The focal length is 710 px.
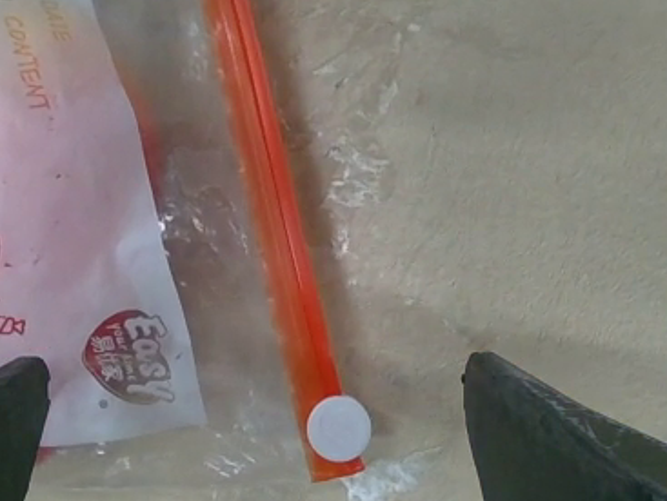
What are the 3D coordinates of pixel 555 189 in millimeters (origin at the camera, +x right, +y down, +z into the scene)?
(55, -15, 180)

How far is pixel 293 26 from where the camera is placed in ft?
0.65

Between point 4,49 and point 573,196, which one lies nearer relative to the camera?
point 4,49

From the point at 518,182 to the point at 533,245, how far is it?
1.6cm

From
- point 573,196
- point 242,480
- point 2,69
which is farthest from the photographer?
point 242,480

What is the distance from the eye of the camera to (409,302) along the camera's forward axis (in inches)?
7.42

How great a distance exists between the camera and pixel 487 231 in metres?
0.18

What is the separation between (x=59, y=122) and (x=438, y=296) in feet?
0.34

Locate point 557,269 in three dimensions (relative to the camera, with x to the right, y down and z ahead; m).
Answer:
(0.055, 0.005, 0.179)

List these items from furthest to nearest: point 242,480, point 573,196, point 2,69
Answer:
point 242,480 → point 573,196 → point 2,69

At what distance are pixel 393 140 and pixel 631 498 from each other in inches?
4.89

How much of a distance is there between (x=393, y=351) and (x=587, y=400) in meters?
0.05

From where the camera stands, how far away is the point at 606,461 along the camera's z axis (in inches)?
3.53

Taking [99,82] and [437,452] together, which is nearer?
[99,82]

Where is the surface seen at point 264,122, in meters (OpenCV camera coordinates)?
(-0.018, -0.033, 0.180)

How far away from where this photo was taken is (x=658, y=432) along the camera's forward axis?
0.568 feet

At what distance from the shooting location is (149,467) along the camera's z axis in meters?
0.21

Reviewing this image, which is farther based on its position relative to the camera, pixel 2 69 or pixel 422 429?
pixel 422 429

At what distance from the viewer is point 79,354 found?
0.535 ft

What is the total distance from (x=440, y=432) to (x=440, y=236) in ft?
0.17

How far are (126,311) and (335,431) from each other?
0.06 m

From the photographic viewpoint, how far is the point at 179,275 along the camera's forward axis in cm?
17.3

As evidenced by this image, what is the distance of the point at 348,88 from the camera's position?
0.634 feet
